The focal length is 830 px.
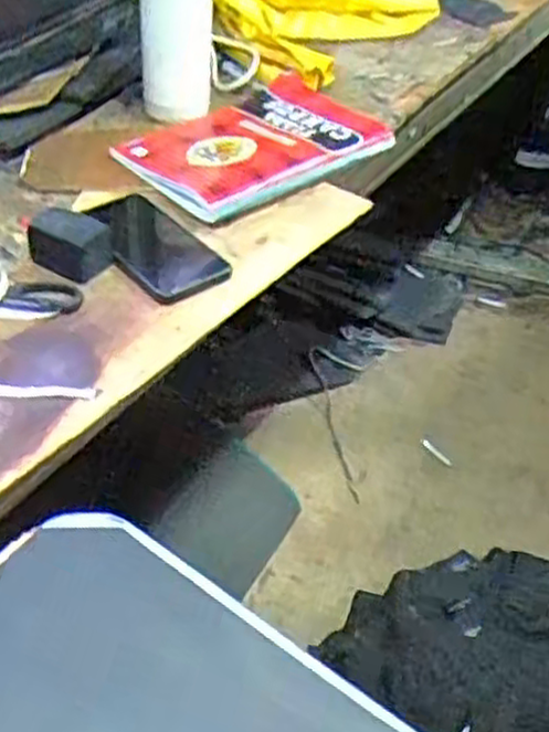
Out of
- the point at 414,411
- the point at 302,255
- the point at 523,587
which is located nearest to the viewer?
the point at 302,255

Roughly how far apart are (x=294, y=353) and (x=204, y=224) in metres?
0.941

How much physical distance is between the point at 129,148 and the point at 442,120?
1.505 feet

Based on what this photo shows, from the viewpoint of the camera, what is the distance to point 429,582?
3.604 ft

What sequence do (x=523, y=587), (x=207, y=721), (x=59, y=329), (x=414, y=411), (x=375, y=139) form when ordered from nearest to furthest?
(x=207, y=721) < (x=59, y=329) < (x=375, y=139) < (x=523, y=587) < (x=414, y=411)

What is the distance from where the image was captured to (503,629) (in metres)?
1.053

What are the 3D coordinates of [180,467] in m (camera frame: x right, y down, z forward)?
(-0.168, 0.182, 1.467)

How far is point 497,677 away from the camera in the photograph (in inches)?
40.23

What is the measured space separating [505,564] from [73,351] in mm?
703

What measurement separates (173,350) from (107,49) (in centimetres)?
45.4

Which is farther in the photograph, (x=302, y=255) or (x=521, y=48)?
(x=521, y=48)

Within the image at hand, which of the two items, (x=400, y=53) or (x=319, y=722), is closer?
(x=319, y=722)

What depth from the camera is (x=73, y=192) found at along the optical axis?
2.794 ft

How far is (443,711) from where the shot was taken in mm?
1002

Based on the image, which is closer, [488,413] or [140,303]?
[140,303]

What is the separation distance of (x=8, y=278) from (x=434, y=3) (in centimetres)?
74.3

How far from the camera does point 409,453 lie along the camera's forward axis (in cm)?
167.2

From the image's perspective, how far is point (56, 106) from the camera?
916mm

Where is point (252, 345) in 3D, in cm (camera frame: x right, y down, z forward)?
(-4.6, -3.8, 168.7)

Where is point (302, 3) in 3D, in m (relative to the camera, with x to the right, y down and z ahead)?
(0.032, -0.456, 1.143)

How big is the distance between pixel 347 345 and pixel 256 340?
0.232m

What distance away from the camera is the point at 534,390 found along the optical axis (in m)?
1.812

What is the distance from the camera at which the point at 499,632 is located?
105.2 centimetres
